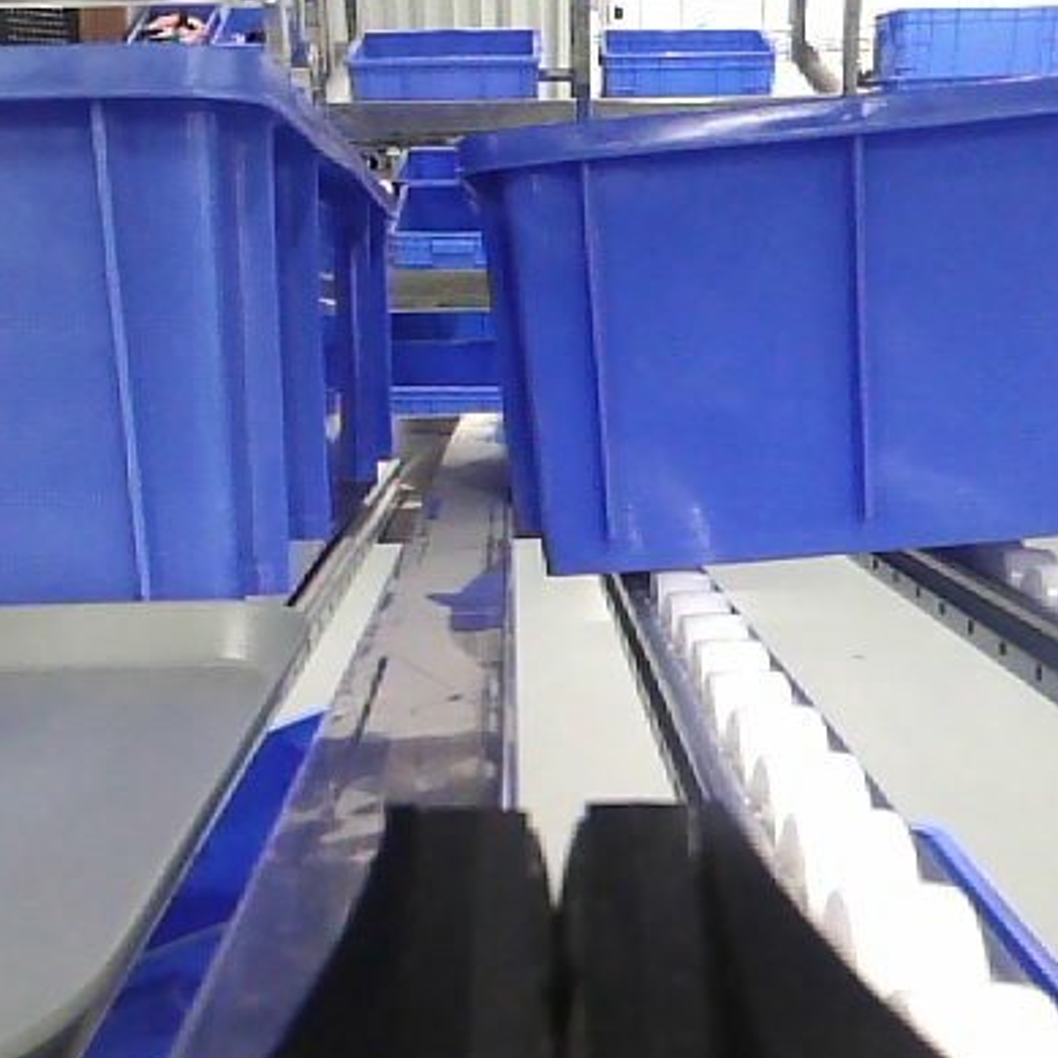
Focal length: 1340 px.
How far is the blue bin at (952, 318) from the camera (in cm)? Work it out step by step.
Physical size ≈ 17.5 cm
Opposite edges: (935, 90), (970, 540)
Size in the image = √((970 − 935)² + (540 − 90)²) = 451 px
Distance = focal length × physical size / size in the image = 1340 × 17.5 / 451 = 52.0 cm
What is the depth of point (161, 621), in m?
0.385
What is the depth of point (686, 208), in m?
0.510
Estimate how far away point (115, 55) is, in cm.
36.4
